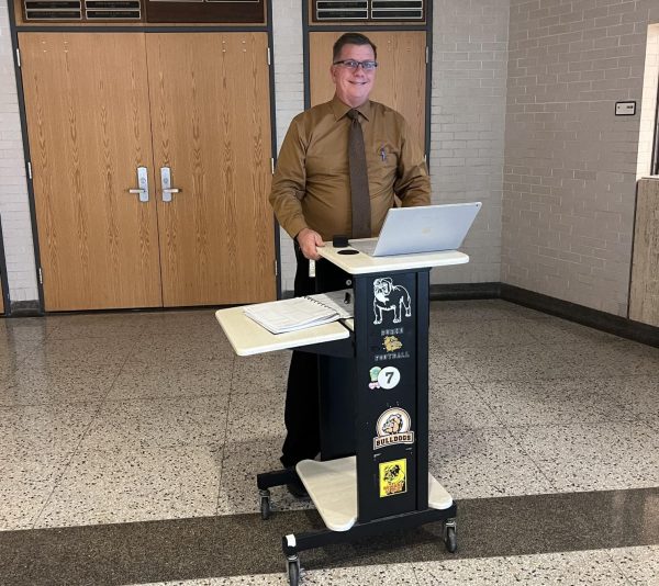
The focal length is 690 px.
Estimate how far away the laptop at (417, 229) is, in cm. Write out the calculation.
Opposite edges: (369, 252), (481, 203)
Physical span ~ 36.4 cm
Apparent span = sqrt((481 - 369)**2 + (252 - 203)**2) = 122 px
Distance from the camera = focal length * physical span / apparent span = 690 * 36.4 / 122 = 205.9 cm
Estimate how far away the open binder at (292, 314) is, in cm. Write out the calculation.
Opposite edges: (245, 314), (353, 297)
Physical span ~ 35.6 cm
Apparent span = sqrt((353 - 245)**2 + (314 - 297)**2) = 109 px
Distance from the camera = focal length * physical span / apparent span = 690 * 35.6 / 109 = 225.4 cm
